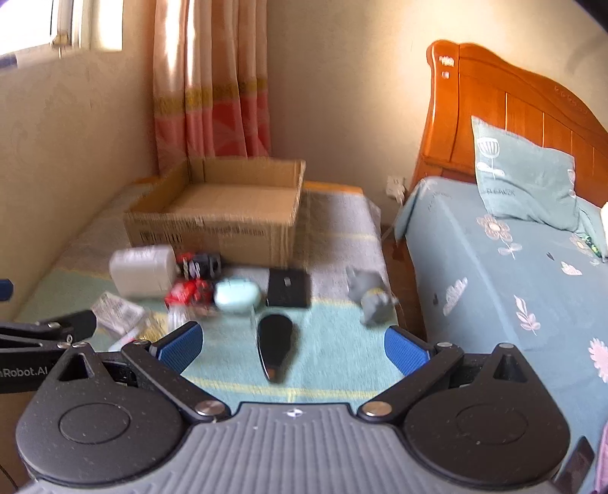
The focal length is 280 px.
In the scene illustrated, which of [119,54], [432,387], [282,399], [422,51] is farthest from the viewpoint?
[422,51]

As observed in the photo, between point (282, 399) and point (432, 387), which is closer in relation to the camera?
point (432, 387)

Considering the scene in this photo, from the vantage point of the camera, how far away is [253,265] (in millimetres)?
390

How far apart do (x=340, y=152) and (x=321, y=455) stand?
4.261ft

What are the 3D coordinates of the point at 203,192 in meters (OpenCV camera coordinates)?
(-0.186, -0.138, 0.541)

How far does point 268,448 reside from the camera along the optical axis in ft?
0.146

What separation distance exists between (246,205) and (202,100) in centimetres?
36.3

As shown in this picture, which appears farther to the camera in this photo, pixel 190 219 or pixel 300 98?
pixel 300 98

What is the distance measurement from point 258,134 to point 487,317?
3.289 ft

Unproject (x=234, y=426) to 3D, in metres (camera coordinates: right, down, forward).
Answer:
(-0.013, 0.034, 0.050)

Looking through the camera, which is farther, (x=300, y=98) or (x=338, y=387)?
(x=300, y=98)

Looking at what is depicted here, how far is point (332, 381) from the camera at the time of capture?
0.273m

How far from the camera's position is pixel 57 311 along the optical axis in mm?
299

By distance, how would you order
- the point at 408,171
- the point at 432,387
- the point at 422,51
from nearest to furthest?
the point at 432,387 → the point at 422,51 → the point at 408,171

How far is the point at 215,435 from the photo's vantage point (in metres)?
0.047

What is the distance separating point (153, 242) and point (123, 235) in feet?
0.382

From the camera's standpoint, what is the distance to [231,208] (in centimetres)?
49.9

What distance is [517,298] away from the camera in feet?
1.711

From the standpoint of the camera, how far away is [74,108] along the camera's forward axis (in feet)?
1.161

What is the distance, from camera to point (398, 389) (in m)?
0.063

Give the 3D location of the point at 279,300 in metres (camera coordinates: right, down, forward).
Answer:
(-0.020, 0.049, 0.345)

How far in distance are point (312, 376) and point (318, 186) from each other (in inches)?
17.59

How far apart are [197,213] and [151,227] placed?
13.1 cm
